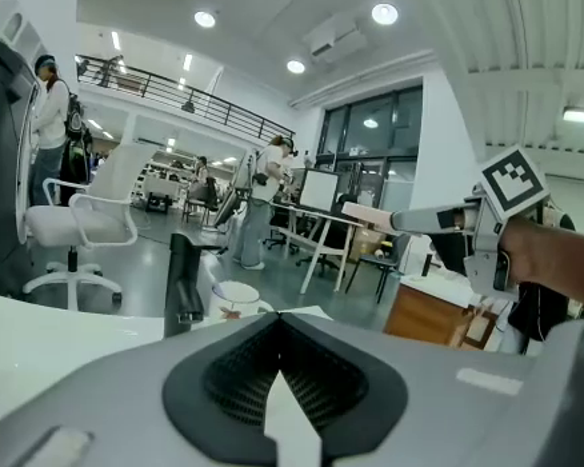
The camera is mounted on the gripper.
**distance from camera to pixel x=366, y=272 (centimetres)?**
315cm

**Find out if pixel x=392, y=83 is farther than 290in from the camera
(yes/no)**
No

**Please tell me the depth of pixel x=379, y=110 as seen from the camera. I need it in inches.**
184in

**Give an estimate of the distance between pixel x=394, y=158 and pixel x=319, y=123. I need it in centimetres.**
287cm

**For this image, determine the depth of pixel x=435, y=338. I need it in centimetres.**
93cm

